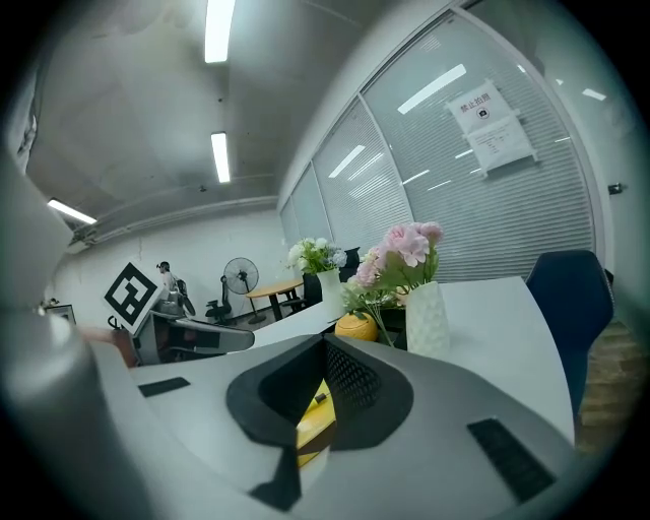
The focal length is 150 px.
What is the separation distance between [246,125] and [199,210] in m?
2.14

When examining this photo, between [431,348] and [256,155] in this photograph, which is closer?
[431,348]

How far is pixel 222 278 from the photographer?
3079mm

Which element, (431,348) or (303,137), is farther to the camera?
(303,137)

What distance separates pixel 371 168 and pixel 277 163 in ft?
9.40

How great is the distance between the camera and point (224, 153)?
5.796 ft

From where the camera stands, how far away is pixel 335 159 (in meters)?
1.55

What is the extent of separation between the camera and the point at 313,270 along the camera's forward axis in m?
0.47

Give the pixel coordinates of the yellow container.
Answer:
(311, 426)

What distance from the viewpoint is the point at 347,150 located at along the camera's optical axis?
4.462 feet

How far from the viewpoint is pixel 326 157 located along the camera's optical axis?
167.6 centimetres

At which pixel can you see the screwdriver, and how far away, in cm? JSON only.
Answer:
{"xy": [321, 397], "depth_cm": 24.4}

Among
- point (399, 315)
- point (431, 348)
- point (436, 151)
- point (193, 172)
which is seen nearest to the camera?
point (431, 348)

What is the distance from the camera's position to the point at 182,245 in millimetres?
2877

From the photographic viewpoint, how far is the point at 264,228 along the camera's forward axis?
381.0cm

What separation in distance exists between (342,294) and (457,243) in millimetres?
848

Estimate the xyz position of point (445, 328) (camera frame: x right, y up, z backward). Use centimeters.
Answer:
(18.7, -10.9, -19.1)

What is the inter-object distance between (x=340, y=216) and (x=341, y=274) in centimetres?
68.7

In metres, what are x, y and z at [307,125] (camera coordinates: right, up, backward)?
(-0.263, 1.943, -1.813)
